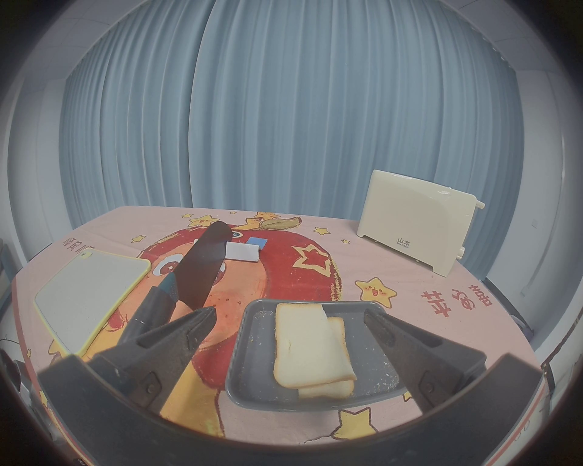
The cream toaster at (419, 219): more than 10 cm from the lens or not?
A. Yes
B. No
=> A
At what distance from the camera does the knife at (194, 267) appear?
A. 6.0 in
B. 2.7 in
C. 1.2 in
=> A
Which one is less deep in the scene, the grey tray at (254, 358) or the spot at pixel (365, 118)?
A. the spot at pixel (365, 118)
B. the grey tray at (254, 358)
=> B
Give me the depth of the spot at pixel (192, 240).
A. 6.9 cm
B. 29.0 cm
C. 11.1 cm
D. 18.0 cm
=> B
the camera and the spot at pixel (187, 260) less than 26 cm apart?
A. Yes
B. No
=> A
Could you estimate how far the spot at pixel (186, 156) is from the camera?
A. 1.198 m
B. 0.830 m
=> B
